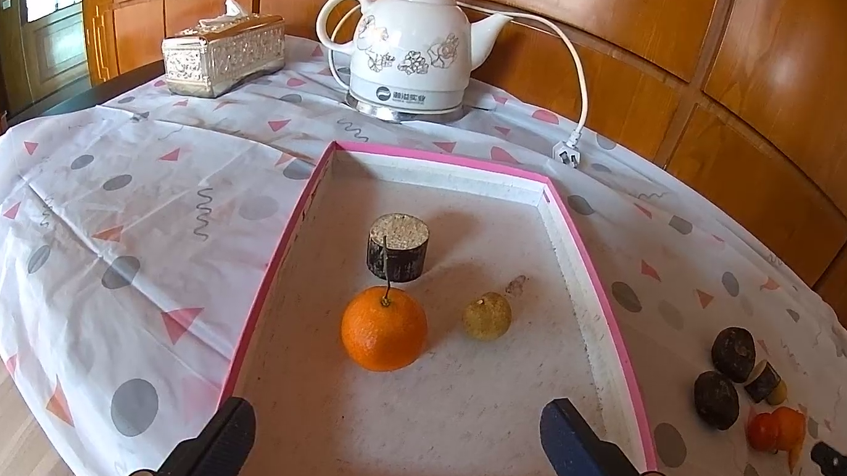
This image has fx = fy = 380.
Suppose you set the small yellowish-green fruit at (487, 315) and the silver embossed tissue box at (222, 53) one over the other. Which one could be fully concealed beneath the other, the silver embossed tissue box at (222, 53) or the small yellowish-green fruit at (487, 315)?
The small yellowish-green fruit
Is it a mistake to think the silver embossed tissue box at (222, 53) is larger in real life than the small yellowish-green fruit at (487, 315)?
No
